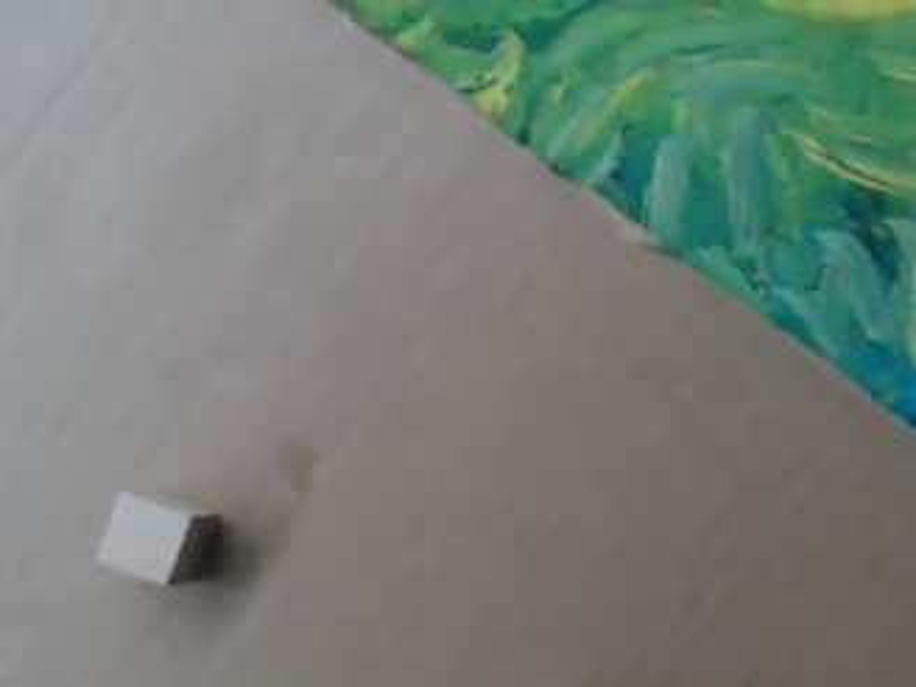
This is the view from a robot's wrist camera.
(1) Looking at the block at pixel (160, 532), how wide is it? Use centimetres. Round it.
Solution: 3
